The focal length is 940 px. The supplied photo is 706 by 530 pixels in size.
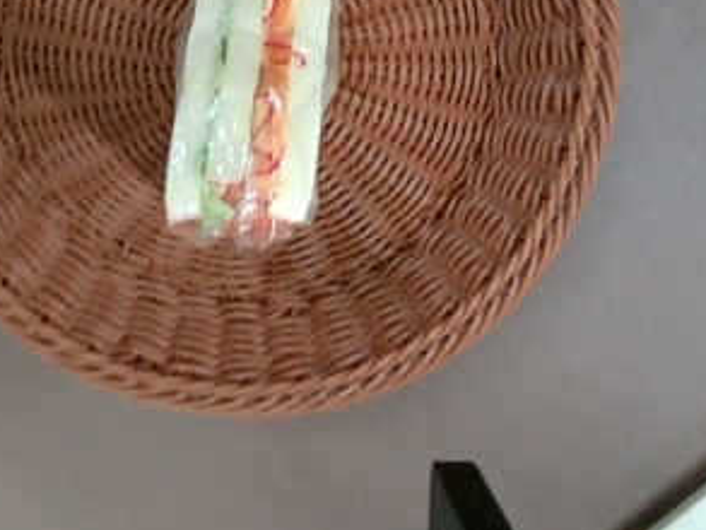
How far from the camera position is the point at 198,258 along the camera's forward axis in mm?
426

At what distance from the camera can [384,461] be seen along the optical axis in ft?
1.571

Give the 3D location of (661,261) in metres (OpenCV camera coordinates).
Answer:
(0.144, -0.003, 0.451)

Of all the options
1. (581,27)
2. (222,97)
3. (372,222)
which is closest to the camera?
(222,97)

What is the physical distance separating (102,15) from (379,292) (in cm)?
17.2

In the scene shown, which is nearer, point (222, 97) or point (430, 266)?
point (222, 97)

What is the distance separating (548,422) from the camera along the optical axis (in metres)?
0.476

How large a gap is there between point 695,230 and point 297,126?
22.6 cm

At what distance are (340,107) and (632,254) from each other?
0.156 metres

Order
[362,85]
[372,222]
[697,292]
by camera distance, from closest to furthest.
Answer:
1. [362,85]
2. [372,222]
3. [697,292]

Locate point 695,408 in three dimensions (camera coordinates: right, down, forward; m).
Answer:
(0.166, 0.069, 0.477)

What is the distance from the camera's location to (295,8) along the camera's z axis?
32.8cm

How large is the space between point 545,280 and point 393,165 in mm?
95

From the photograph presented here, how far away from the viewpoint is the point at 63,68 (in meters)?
0.393

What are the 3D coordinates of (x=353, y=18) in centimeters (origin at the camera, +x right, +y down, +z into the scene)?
(0.0, -10.4, 38.6)

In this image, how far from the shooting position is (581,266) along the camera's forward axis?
17.73 inches

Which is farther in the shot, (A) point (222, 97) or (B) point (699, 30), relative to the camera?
(B) point (699, 30)

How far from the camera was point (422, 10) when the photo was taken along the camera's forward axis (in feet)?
1.280

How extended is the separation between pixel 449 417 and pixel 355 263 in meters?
0.097

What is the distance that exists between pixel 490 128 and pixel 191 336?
161 millimetres

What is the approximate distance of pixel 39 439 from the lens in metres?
0.466

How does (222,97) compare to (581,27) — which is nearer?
(222,97)

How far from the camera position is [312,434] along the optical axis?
0.472 meters
